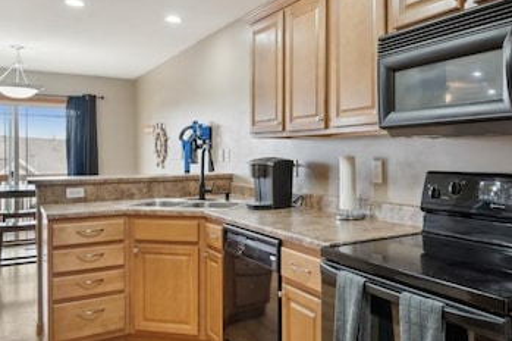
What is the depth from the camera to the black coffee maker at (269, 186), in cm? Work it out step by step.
Opposite edges: (271, 157), (271, 209)
Actual size across the line of sight ≈ 33.6 cm
Apparent size = 209 - 157 = 52 px
Focal length ≈ 460 px
Depth = focal length · actual size / apparent size = 460 · 33.6 / 52 = 297.2 cm
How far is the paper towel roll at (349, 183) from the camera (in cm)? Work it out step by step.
Opposite edges: (347, 155), (347, 211)
Actual size across the line of sight ≈ 30.1 cm
Apparent size = 211 - 155 = 56 px
Depth = focal length · actual size / apparent size = 460 · 30.1 / 56 = 247.2 cm
